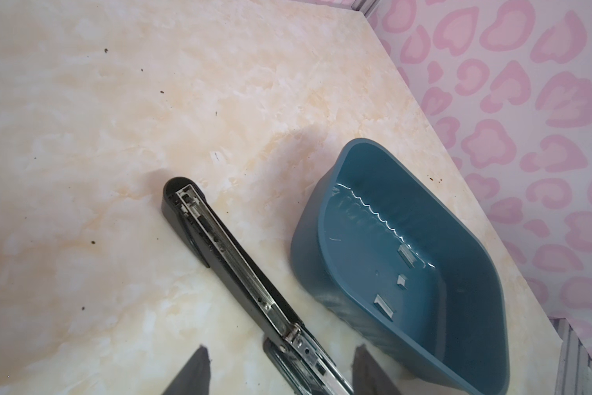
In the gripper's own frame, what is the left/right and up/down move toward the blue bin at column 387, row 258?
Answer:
5.2 in right and 3.9 in down
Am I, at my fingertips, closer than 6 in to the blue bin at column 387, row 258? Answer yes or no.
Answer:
no
